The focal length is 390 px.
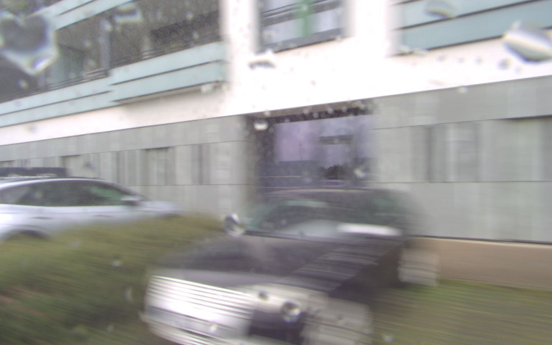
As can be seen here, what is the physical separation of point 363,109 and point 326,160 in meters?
1.73

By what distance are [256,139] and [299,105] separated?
2.18 m

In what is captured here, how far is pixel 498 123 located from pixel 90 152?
13997mm

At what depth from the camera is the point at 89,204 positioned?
665 cm

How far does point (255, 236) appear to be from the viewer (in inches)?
156

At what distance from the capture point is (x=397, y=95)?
9.25 m

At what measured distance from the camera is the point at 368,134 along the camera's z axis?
1066cm

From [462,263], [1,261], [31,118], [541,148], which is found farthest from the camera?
[31,118]

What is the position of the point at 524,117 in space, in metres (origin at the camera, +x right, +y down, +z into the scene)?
(4.99, -1.07, 7.94)

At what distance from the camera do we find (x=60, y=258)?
379 centimetres

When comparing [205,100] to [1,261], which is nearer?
[1,261]

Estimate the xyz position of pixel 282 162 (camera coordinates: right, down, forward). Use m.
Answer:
(0.20, -0.30, 12.06)

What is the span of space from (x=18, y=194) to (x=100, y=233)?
1774mm

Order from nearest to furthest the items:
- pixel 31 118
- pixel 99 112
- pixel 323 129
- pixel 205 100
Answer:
pixel 323 129 → pixel 205 100 → pixel 99 112 → pixel 31 118

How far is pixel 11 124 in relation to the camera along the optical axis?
19.1m

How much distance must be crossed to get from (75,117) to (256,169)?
8.79 m

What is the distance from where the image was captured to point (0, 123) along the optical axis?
775 inches

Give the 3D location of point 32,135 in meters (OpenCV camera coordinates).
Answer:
(-11.20, -1.62, 17.79)

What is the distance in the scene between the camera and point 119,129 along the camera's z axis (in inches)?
572

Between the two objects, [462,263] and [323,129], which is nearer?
[462,263]

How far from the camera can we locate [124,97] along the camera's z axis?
13764mm

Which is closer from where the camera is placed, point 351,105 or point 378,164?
point 378,164

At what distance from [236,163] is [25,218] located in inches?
257
